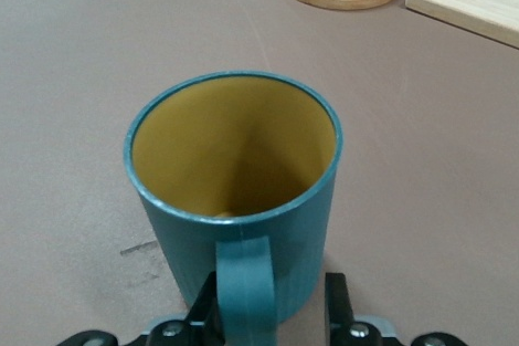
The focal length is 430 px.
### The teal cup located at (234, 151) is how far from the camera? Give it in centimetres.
I'd estimate 21.6 centimetres.

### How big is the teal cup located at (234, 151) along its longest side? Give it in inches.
It's about 4.5 inches long.

